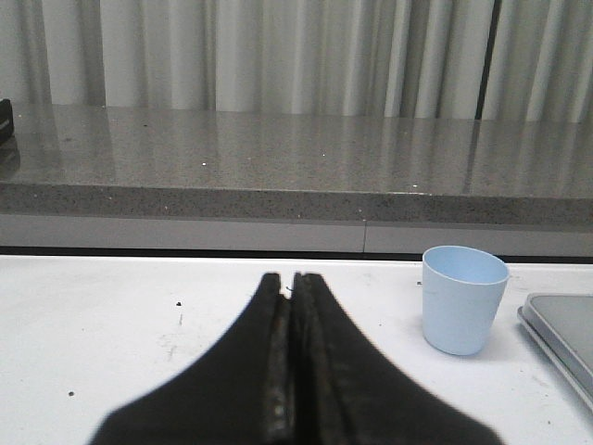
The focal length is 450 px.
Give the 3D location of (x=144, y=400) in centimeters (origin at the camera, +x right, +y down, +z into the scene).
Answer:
(-2.1, 2.7, 6.3)

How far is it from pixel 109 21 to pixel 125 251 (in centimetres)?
70.0

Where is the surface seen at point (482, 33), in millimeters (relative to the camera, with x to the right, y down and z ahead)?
(451, -409, 1117)

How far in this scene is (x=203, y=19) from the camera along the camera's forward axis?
1.11 meters

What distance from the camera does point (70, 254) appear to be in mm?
598

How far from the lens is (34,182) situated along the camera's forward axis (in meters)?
0.56

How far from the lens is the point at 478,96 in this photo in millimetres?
1185

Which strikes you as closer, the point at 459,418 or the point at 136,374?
the point at 459,418

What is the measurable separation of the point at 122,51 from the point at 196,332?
86.7 cm

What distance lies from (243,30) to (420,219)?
2.335 ft

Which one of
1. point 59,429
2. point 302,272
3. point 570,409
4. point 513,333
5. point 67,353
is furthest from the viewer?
point 302,272

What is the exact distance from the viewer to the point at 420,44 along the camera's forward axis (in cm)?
114.2

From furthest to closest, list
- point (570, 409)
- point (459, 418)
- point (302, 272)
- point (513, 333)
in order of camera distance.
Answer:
point (302, 272) > point (513, 333) > point (570, 409) > point (459, 418)

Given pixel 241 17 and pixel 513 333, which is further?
pixel 241 17

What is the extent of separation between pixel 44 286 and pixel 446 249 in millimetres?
437

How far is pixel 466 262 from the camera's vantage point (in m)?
0.46

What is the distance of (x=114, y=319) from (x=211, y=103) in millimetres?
817

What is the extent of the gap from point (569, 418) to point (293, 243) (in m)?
0.35

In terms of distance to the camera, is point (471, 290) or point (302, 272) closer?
point (471, 290)

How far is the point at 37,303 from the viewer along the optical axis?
480mm

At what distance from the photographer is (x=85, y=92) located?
1125 millimetres

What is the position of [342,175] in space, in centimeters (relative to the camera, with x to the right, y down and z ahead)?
(6.4, -3.7, 63.8)

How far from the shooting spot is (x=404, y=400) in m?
0.07
